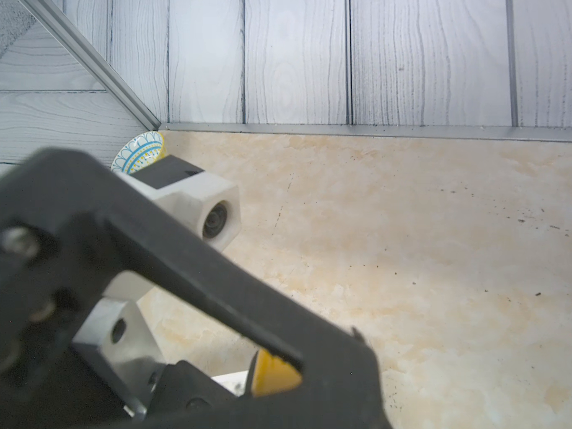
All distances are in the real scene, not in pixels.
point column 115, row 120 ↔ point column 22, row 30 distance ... 18 cm
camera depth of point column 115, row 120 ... 66 cm
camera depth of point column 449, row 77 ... 37 cm
